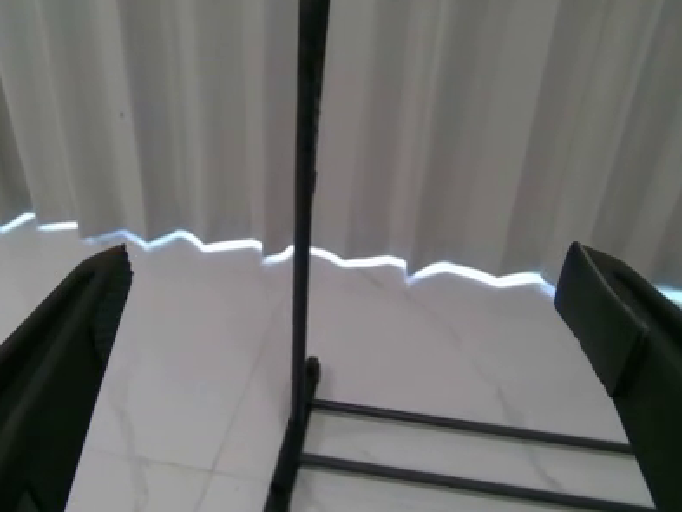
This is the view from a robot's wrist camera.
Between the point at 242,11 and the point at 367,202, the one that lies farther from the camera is the point at 367,202.
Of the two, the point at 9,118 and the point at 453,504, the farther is the point at 9,118.
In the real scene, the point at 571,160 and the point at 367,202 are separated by fifty centimetres, point to point.
